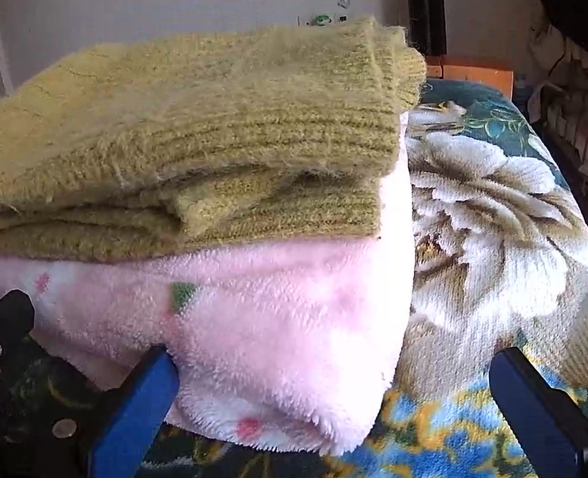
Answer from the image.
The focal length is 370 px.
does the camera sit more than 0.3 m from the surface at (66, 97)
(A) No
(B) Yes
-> (A) No
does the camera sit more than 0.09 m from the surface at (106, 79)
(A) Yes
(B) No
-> (A) Yes
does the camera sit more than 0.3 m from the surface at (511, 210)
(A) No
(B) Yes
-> (A) No
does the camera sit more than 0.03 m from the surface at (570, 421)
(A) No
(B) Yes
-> (B) Yes
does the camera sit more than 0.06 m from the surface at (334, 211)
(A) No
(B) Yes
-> (B) Yes
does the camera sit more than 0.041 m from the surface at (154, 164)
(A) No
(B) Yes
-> (B) Yes
